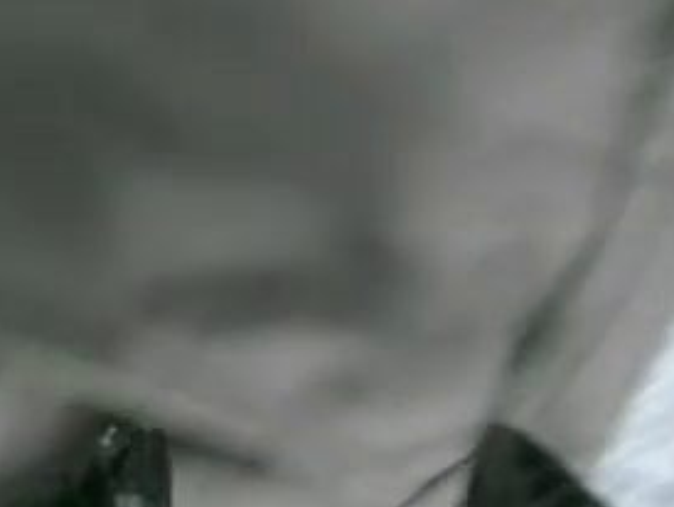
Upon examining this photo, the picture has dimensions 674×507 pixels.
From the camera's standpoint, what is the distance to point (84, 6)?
0.485 ft

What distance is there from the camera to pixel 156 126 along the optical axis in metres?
0.149

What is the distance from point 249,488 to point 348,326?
0.026 metres

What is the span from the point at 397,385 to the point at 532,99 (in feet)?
0.140

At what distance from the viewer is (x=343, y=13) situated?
0.150 metres

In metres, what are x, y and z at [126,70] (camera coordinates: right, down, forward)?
(-0.028, -0.025, 0.149)

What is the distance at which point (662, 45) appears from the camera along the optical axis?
15.2cm

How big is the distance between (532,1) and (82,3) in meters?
0.060

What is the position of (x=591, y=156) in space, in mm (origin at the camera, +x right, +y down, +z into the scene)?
(34, -13, 153)

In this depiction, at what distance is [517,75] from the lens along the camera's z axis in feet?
0.499

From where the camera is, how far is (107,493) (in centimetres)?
11.3

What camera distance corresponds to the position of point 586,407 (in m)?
0.159

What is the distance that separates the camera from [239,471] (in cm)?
15.4

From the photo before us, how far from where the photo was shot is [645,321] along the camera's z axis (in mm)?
160

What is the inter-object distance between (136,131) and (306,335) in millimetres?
36

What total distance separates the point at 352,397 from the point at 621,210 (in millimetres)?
44

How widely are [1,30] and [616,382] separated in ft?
0.321

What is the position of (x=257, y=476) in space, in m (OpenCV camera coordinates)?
(-0.011, 0.031, 0.154)
